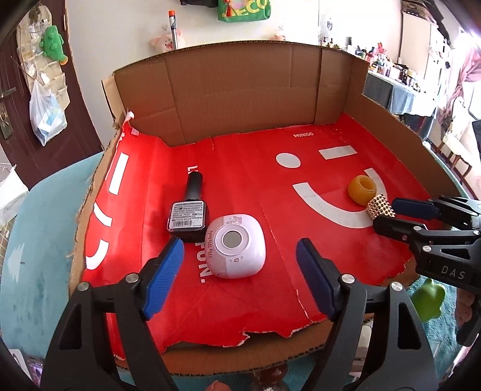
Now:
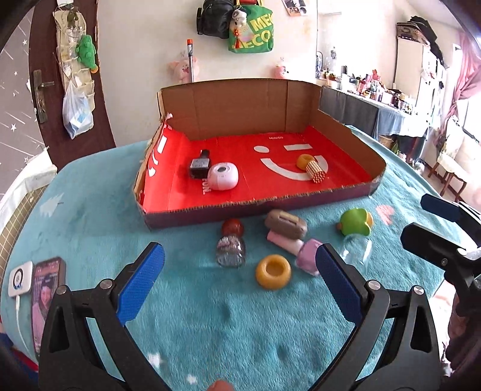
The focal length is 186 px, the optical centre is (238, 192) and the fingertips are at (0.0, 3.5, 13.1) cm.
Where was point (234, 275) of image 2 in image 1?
out of view
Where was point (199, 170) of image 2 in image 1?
[187, 231]
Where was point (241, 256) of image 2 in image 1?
out of view
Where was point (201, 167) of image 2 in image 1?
[191, 228]
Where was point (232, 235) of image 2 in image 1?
[271, 387]
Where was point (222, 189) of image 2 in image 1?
[235, 278]
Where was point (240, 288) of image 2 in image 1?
out of view
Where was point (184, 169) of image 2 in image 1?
[162, 220]
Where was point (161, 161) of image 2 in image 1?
[117, 216]
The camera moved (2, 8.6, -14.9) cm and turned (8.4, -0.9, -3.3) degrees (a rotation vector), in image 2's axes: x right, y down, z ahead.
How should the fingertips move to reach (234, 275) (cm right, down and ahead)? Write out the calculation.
Match in image 1: out of view, so can't triangulate
Depth ≈ 17.8 cm
Right of the camera ≈ -0.5 cm
Down from the camera ≈ 8.6 cm
Offset = (right, down, depth) - fingertips = (-0.5, 8.6, 17.8) - (0.0, 3.5, 13.1) = (-0.5, 5.1, 4.7) cm
Is that point where the fingertips would close? no
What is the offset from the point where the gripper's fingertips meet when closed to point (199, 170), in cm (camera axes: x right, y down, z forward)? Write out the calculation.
Match in image 1: (187, 231)
Lens distortion: small
Without the rotation = (187, 231) rotated by (-8.4, 0.9, 3.3) degrees = (185, 257)
Shift in y = 257 - 170 = 87 px
Pixels from centre = 257 - 192 = 65 px
Depth = (focal length × move down - pixels from centre × move ahead) / shift = (186 × 8.6 - 65 × (-14.9)) / 87 = (1599.6 - (-968.5)) / 87 = 2568.1 / 87 = 29.5 cm
Right of the camera ≈ -6.4 cm
Down from the camera ≈ -3.5 cm
Offset = (right, down, depth) - fingertips = (-6.4, -3.5, 29.5) - (0.0, 3.5, 13.1) = (-6.4, -7.0, 16.4) cm
Is that point where the fingertips would close? no
